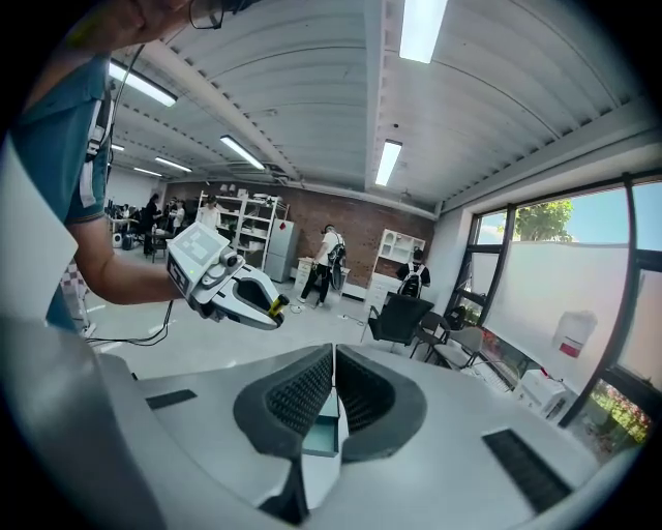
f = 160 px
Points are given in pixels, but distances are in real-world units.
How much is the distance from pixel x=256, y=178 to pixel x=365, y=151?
roughly 3.90 m
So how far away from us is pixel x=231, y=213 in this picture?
About 4.46 m from the camera.
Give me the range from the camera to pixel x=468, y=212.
Its depth is about 2.92 m.
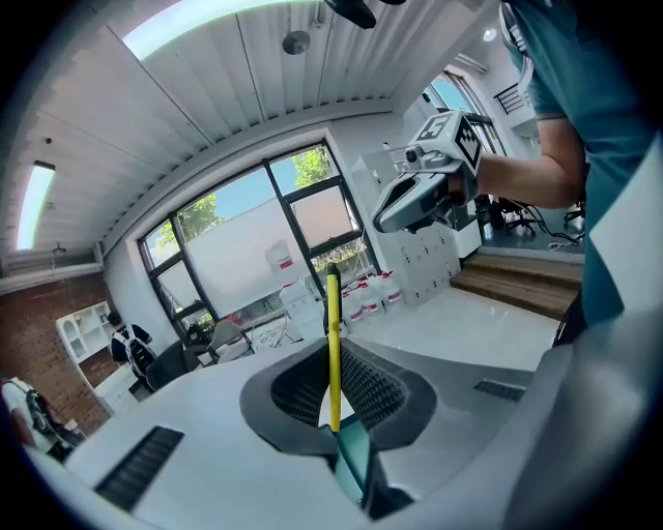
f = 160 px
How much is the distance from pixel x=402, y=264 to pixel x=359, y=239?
roughly 1.04 m
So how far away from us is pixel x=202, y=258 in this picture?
About 2.41 m from the camera.
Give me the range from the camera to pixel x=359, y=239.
Its depth is about 2.86 m.
